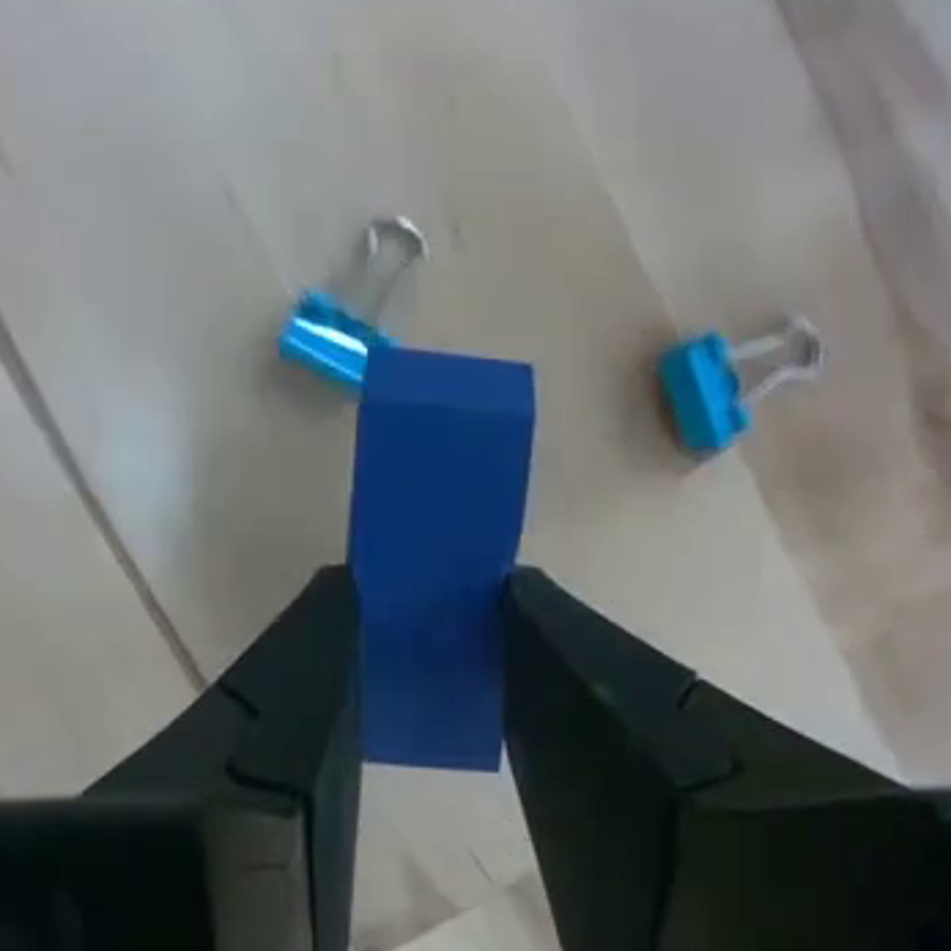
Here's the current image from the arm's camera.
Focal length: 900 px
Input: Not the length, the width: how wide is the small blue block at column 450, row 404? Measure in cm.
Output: roughly 1.8 centimeters
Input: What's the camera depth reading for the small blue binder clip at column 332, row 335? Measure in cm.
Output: roughly 12.1 centimeters
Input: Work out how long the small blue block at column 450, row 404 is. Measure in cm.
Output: roughly 4.8 centimeters
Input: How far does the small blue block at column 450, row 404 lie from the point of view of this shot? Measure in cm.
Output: roughly 9.7 centimeters
